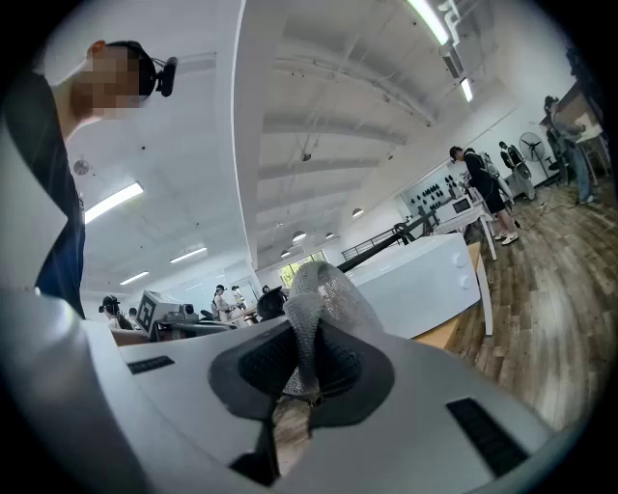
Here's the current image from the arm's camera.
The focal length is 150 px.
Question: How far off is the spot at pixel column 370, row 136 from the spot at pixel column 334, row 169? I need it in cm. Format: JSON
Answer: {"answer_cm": 154.4}

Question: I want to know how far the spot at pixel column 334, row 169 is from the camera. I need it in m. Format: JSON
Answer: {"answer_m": 4.520}

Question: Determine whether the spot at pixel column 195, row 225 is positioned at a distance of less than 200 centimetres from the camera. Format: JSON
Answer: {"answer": false}

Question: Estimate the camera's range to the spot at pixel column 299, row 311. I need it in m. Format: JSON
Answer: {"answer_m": 0.090}

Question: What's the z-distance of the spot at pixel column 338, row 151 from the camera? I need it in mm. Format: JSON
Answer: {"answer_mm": 3883}

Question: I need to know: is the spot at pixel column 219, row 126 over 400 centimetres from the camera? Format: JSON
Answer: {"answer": false}

